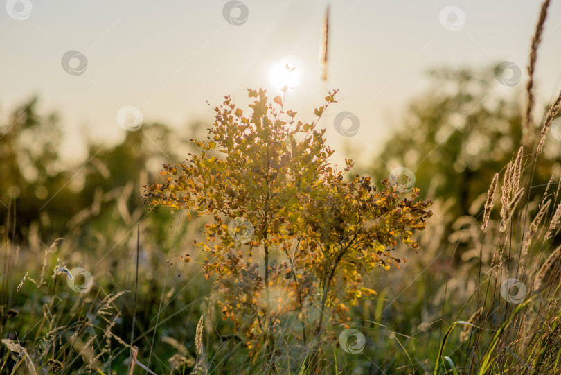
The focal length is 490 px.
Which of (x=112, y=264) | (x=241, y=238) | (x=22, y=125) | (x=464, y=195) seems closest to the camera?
(x=241, y=238)

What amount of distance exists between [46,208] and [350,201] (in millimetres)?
29635

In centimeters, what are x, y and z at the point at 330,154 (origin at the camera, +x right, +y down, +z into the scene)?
(25, -16, 239)

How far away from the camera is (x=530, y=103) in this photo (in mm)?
2619

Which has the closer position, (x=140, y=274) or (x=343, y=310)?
(x=343, y=310)

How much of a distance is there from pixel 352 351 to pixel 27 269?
4439 millimetres

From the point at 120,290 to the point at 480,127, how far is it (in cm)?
2555

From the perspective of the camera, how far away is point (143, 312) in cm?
485

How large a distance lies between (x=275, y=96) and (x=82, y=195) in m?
30.6

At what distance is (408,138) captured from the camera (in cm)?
3036

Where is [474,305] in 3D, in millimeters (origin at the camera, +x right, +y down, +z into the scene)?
(1831, 1110, 4590)

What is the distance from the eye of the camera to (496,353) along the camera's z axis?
8.13 ft

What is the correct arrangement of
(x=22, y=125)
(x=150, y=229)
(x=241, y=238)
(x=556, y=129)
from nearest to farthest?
1. (x=241, y=238)
2. (x=556, y=129)
3. (x=150, y=229)
4. (x=22, y=125)

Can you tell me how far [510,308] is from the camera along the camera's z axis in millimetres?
2574

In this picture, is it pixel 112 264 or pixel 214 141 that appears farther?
pixel 112 264

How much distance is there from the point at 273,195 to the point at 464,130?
2671 centimetres

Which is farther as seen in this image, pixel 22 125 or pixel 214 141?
pixel 22 125

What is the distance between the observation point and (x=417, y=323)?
17.7 feet

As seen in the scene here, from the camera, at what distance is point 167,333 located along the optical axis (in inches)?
178

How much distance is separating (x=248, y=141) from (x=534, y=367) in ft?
6.12

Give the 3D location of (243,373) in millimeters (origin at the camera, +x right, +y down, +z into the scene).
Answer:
(-196, 985, 2574)

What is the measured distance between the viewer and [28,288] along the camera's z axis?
5438 mm

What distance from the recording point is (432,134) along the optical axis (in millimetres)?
28734
